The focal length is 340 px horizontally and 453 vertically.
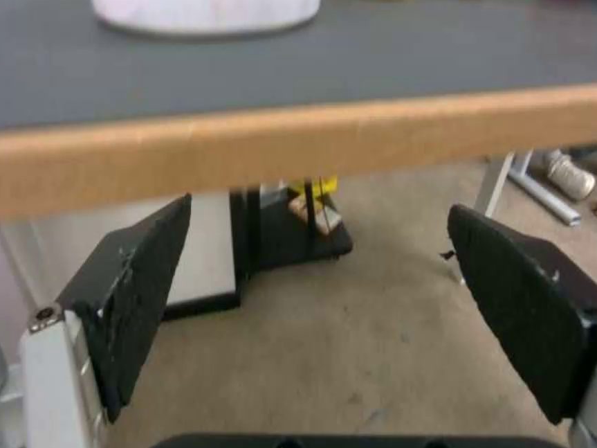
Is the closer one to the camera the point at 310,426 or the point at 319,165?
the point at 319,165

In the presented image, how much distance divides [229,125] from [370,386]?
0.901 m

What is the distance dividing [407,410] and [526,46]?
2.627ft

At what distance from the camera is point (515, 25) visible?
29.9cm

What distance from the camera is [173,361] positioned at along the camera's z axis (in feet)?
3.133

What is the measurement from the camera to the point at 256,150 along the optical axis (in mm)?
145

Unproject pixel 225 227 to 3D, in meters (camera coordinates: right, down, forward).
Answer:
(-0.216, 0.007, 0.987)

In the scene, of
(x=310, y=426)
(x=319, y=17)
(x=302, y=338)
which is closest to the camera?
(x=319, y=17)

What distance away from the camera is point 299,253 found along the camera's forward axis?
1.219m

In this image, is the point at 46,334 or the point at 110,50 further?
the point at 110,50

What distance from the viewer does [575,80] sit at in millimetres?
199

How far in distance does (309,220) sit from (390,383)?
55.2cm

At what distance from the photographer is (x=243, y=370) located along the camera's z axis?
946 millimetres

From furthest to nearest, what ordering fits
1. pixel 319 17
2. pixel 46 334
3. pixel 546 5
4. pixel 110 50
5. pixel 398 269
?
1. pixel 398 269
2. pixel 546 5
3. pixel 319 17
4. pixel 110 50
5. pixel 46 334

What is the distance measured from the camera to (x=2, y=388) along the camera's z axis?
0.072 metres

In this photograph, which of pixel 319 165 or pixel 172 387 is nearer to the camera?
pixel 319 165

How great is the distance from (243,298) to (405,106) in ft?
3.298

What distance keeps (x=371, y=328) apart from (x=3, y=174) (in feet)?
3.376

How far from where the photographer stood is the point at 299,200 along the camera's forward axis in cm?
141.8

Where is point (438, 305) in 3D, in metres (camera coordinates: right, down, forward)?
(0.468, 0.205, 1.134)

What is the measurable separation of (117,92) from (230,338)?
91.5 centimetres

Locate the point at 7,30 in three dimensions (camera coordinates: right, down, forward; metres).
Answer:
(-0.197, -0.098, 0.219)

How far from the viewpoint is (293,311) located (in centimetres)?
108.9
